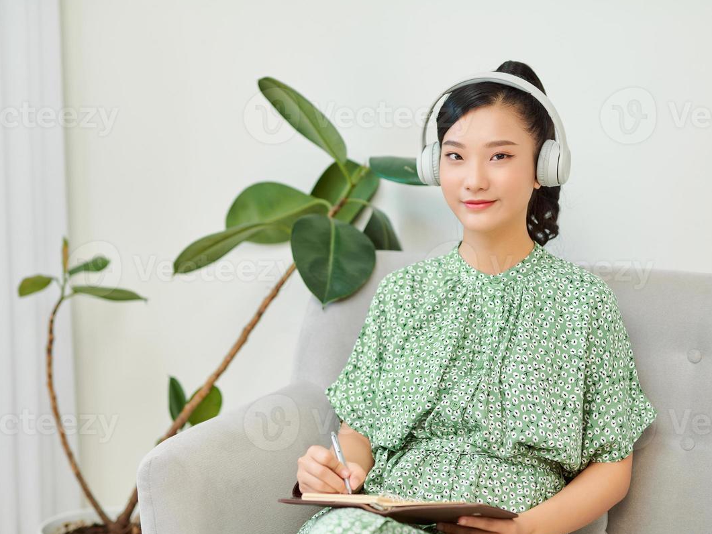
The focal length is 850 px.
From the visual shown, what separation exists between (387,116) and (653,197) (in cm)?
64

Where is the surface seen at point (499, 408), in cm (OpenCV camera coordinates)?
(22, 22, 133)

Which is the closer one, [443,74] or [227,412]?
[227,412]

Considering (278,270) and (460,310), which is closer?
(460,310)

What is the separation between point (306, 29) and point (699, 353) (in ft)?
3.96

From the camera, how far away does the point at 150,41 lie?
2278mm

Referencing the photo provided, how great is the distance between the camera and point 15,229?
7.07 feet

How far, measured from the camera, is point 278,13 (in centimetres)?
214

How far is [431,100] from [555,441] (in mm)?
970

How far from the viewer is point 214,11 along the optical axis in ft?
7.23

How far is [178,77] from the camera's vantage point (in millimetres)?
2260

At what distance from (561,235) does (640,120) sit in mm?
289

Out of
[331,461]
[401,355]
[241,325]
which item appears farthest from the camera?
[241,325]

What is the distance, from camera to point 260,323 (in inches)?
88.7

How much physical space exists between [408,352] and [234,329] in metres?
0.95

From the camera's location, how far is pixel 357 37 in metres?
2.07

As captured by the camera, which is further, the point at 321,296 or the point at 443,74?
the point at 443,74

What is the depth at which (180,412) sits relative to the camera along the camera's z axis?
2052 millimetres

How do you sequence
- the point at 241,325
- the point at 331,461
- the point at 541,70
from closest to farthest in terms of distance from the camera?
the point at 331,461, the point at 541,70, the point at 241,325

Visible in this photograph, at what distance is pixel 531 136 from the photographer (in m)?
1.37

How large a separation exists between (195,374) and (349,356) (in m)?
0.85

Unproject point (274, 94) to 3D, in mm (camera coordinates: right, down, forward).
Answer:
(-173, -364, 1798)

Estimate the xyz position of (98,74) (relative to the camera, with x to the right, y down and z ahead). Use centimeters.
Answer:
(-71, -53, 233)
